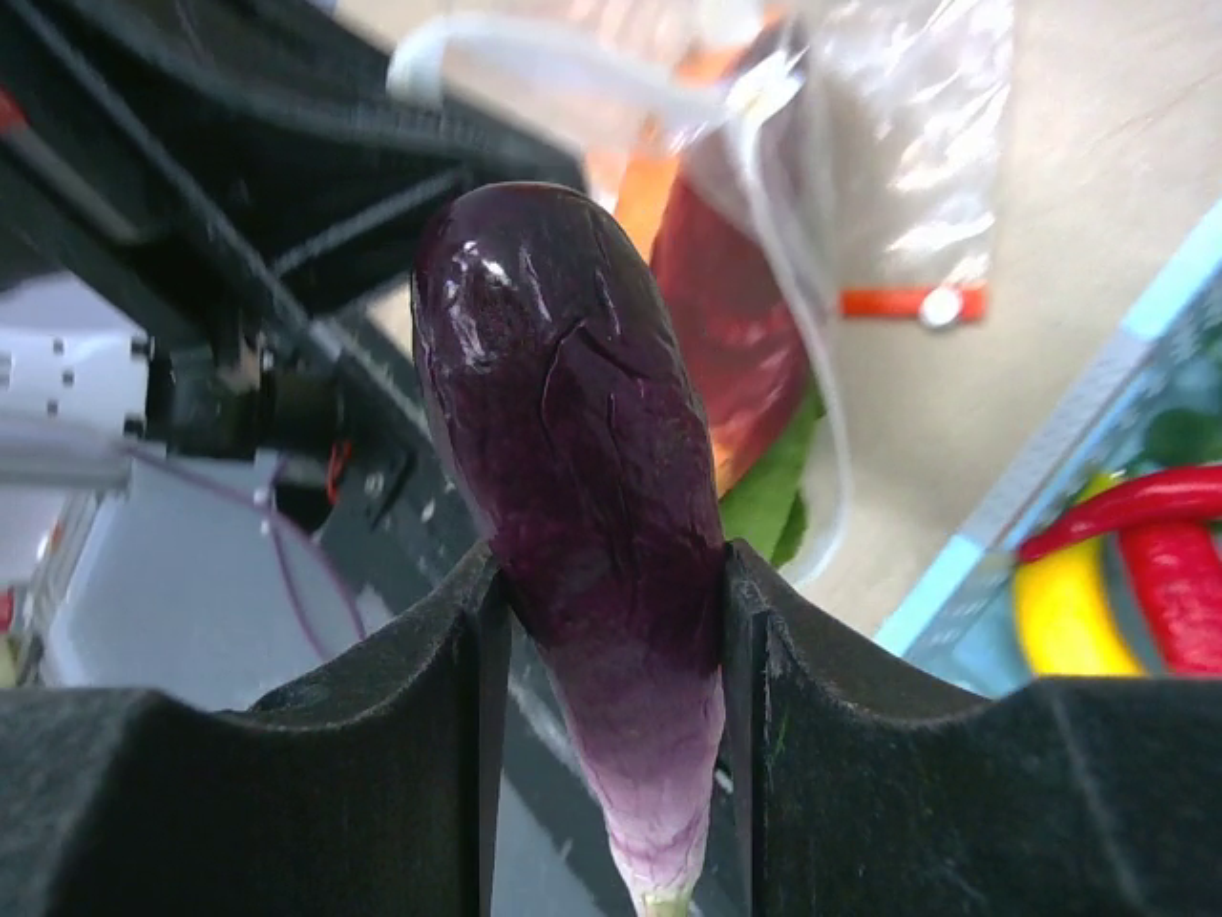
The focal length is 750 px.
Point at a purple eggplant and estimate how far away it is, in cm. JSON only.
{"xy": [566, 415], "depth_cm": 10.7}
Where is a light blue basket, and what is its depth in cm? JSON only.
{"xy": [951, 629], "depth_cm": 28.1}
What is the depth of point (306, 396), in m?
0.540
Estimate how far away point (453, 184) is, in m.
0.175
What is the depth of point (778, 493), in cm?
25.2
